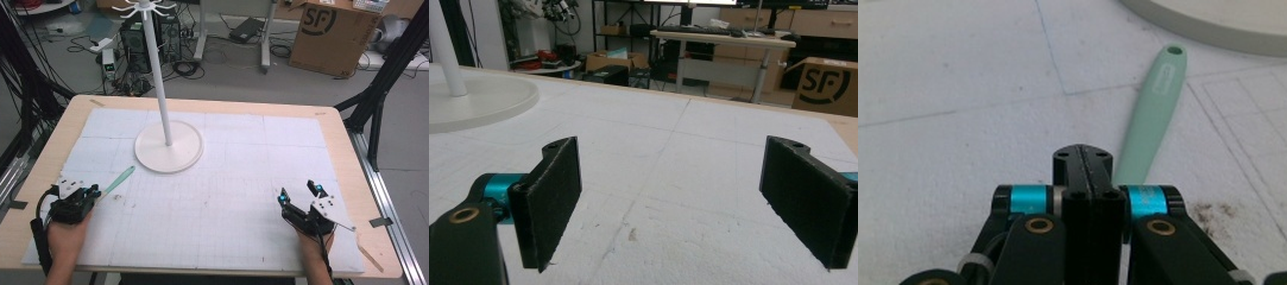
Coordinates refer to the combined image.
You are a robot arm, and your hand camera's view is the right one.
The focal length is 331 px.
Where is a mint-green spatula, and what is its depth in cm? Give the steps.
Pixel: (1154, 103)
Opposite edges: (1132, 109), (1170, 122)
Span in pixels = √((1170 − 1132)² + (122 − 109)²) = 40 px
True span ≈ 1.8 cm
Distance from the camera = focal length × true span ÷ span in pixels = 331 × 1.8 ÷ 40 = 14.9 cm
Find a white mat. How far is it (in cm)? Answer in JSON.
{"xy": [914, 74], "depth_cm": 18.3}
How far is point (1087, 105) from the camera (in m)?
0.163
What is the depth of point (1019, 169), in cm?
14.2
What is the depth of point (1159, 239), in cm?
6.6
